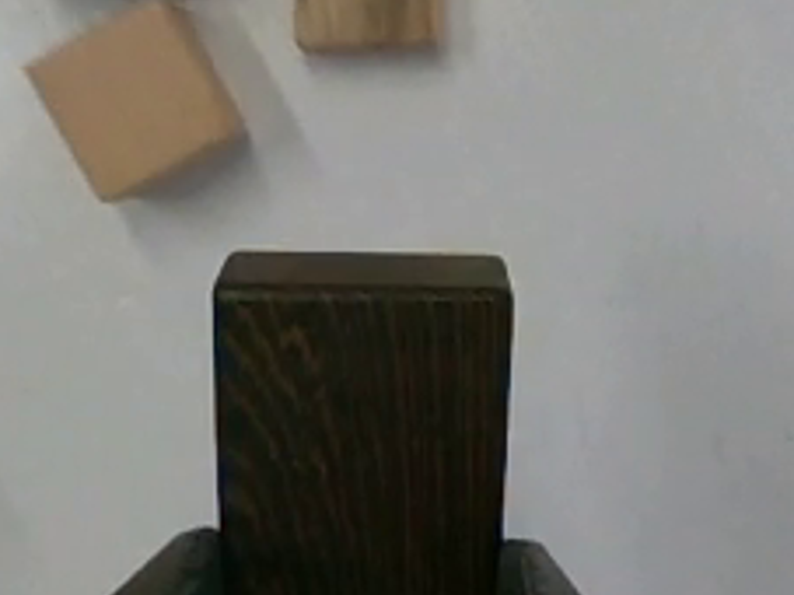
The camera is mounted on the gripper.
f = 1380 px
**If you crop this photo a little at a time from the bottom edge, which of the plain cube at (134, 99) or the dark-looking rectangular wood block at (362, 516) gets cut off first?**
the dark-looking rectangular wood block

**When the dark-looking rectangular wood block at (362, 516) and the plain cube at (134, 99) are slid together sideways, which edge of the plain cube at (134, 99) makes contact, left or right?**
right

**If a robot mixed up left and right and fetched what it thought was the left one of the dark-looking rectangular wood block at (362, 516) and the plain cube at (134, 99) in this image, which would it bring, the dark-looking rectangular wood block at (362, 516) or the plain cube at (134, 99)?**
the dark-looking rectangular wood block

**Suppose we store range-from-camera for the plain cube at (134, 99) and the dark-looking rectangular wood block at (362, 516). Which gets the minimum of the two ranges, the dark-looking rectangular wood block at (362, 516) or the plain cube at (134, 99)?**
the dark-looking rectangular wood block

**If detections are sorted by top-left-origin y in descending order, which comes first, the dark-looking rectangular wood block at (362, 516) or the plain cube at (134, 99)?**
the dark-looking rectangular wood block

